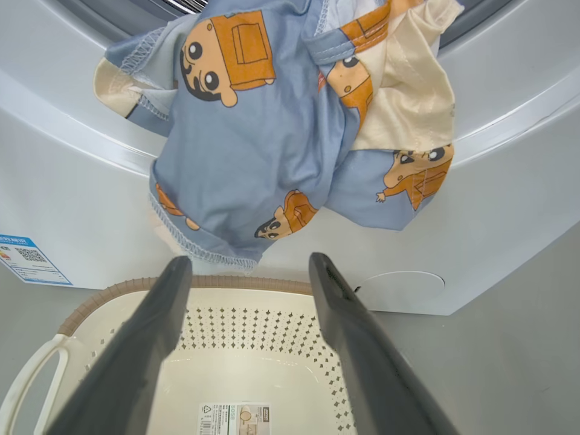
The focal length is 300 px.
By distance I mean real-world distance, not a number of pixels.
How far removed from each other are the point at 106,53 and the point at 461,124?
22.1 cm

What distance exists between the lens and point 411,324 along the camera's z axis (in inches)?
17.20

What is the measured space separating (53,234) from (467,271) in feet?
1.429

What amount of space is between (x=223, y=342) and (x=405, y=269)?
22.8 cm

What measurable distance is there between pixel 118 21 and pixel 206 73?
0.089 meters

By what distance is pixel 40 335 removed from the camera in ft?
1.145

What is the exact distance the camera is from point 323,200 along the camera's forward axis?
0.175m

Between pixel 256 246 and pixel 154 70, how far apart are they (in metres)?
0.116

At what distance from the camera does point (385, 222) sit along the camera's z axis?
19.4cm

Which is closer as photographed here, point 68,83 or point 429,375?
point 68,83

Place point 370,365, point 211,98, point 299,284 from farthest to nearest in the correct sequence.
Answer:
point 299,284 → point 211,98 → point 370,365

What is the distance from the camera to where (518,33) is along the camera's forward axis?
171mm

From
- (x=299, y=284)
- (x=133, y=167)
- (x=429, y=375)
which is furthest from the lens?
(x=429, y=375)

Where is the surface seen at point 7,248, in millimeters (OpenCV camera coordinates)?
(-301, 34, 284)

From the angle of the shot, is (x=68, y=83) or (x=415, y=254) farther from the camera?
(x=415, y=254)

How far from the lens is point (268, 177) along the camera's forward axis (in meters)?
0.152

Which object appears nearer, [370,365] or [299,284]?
[370,365]

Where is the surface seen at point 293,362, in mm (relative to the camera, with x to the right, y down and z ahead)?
(4, 180, 375)

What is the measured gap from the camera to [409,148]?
15.9 cm

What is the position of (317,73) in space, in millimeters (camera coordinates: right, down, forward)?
(13, -71, 148)

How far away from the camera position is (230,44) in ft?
0.444

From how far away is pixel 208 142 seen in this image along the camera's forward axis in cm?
14.6
